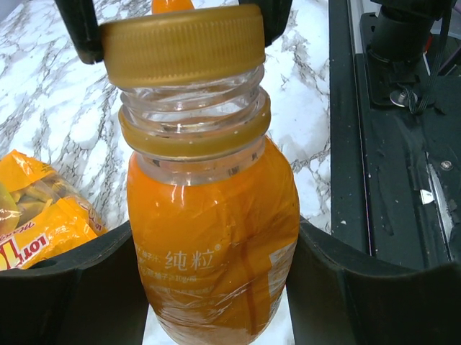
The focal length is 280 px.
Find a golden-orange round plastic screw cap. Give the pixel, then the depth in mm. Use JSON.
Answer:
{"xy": [182, 43], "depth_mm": 53}

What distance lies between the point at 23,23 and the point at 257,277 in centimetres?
78.5

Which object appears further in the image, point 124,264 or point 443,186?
point 443,186

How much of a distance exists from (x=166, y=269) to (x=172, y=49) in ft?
0.178

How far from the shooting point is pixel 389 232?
265 millimetres

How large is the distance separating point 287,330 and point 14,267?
0.739 feet

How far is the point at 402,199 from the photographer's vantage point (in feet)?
0.915

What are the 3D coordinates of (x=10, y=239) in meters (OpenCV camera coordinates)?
(-0.186, 0.053, 0.234)

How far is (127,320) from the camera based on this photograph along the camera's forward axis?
0.321 ft

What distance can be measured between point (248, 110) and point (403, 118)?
0.332m

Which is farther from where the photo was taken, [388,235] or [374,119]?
[374,119]

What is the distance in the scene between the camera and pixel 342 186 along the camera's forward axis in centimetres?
29.9

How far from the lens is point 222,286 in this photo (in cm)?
8.1

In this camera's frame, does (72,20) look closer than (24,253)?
Yes

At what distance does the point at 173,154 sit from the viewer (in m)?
0.065

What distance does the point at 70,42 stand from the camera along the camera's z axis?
0.537m

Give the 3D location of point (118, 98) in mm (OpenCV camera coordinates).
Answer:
(-172, -117, 423)

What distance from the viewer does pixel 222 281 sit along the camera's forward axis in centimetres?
8.0
